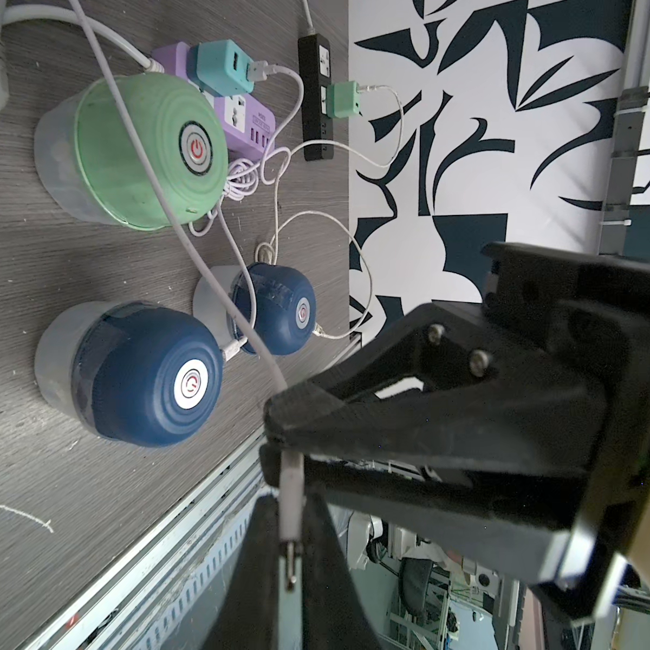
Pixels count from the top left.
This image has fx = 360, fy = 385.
Input: In a depth map coloured red for near and blue for far, would the purple power strip be redder than the mint green grinder?
[A] yes [B] no
Output: [B]
Input: As a diptych made by cutting this image in two, which panel omits the mint green grinder, left or right?
[A] right [B] left
Output: [A]
Input: With focus locked on the purple power strip, does the mint green grinder sit behind the focus or in front of the focus?
[A] behind the focus [B] in front of the focus
Output: [B]
Input: If a zoomed-in crop is centered on the mint green grinder and I want it on the teal adapter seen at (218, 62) instead, which way do I slide the crop, right or left?
[A] left [B] right
Output: [B]
